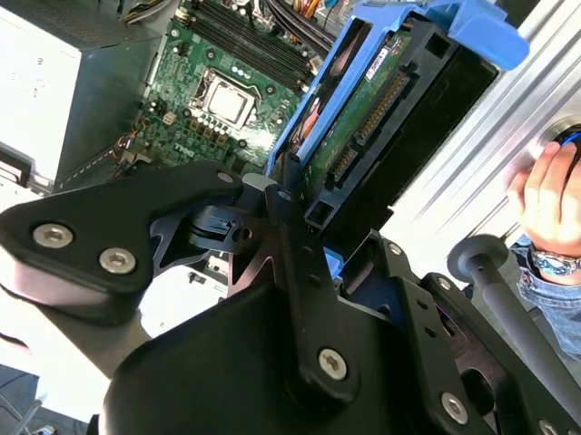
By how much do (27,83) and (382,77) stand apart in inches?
11.91

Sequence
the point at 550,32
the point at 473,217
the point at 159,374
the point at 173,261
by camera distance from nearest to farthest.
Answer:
1. the point at 159,374
2. the point at 173,261
3. the point at 550,32
4. the point at 473,217

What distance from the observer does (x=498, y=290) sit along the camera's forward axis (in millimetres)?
449

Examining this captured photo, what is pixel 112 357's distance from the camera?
6.3cm

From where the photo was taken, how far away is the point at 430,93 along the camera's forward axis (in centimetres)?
10.9

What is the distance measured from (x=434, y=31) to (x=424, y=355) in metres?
0.087

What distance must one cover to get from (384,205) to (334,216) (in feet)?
0.061

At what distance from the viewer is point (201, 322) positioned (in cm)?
6.8

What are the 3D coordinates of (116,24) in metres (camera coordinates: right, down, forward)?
(-0.173, -0.191, 0.355)

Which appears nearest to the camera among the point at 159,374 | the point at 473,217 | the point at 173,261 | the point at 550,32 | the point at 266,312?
the point at 159,374

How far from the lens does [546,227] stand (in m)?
0.417

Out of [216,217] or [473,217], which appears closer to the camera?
[216,217]

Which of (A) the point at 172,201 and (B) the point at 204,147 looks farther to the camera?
(B) the point at 204,147

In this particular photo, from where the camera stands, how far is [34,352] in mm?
68

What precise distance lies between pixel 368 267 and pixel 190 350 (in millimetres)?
77

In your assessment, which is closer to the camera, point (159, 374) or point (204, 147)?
point (159, 374)

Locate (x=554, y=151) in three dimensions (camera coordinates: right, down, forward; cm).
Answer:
(29.0, -7.0, 39.0)

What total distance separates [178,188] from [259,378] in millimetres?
54

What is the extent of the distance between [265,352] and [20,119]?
1.126 ft

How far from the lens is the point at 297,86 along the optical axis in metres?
0.397

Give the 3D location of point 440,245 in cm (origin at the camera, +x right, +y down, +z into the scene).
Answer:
(21.5, 4.2, 51.0)

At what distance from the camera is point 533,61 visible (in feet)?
1.253

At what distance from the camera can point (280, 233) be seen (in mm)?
95
